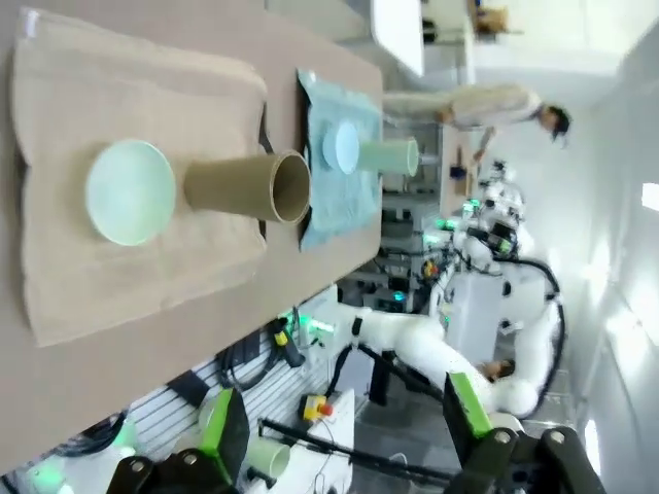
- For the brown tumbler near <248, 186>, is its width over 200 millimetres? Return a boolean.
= False
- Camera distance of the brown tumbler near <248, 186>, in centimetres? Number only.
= 44.7
